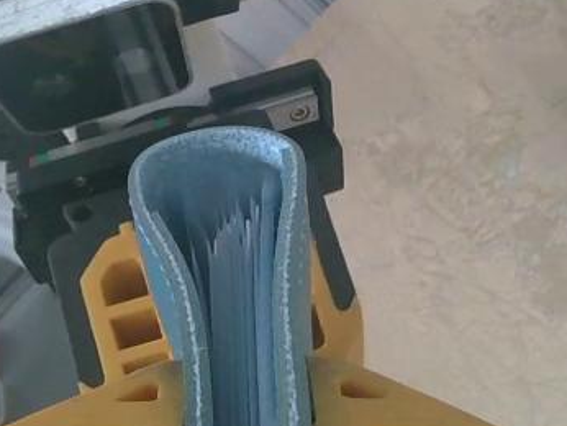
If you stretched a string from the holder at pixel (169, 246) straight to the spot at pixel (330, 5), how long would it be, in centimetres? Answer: 62.6 centimeters
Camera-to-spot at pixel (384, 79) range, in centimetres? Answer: 55.2 centimeters
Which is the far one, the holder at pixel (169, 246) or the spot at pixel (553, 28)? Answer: the spot at pixel (553, 28)
